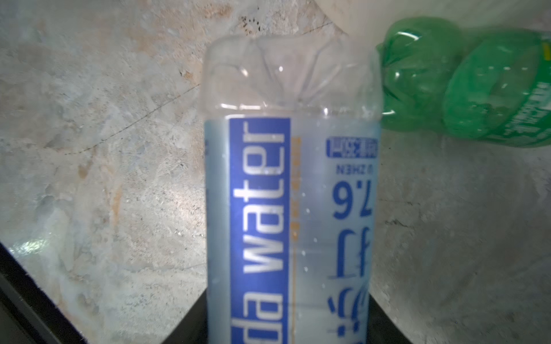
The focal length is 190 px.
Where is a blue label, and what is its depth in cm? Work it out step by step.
Pixel: (259, 136)
Edges: (230, 230), (288, 230)
Apparent size = 288 - 230 = 58 px
Real size ~ 1.7 cm
Distance from the camera = focal length * real size / apparent size = 190 * 1.7 / 58 = 5.6 cm
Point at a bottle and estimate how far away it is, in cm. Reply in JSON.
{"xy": [467, 81], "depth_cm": 9.9}
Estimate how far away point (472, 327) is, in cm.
14.7
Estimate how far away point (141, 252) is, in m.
0.166
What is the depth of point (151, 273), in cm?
16.5
